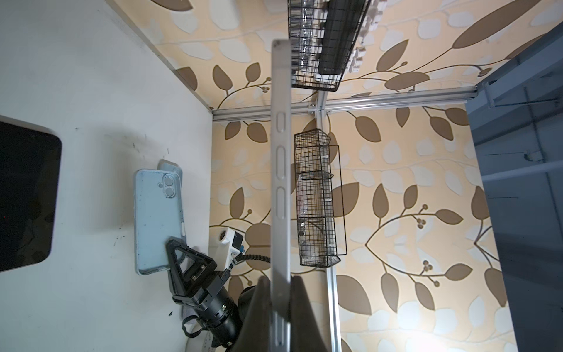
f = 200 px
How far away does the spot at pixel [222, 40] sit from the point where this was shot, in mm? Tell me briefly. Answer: Approximately 468 mm.
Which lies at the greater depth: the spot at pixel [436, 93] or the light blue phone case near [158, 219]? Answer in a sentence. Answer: I'd go with the spot at pixel [436, 93].
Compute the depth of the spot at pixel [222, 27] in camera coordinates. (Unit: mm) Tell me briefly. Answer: 435 mm from the camera.
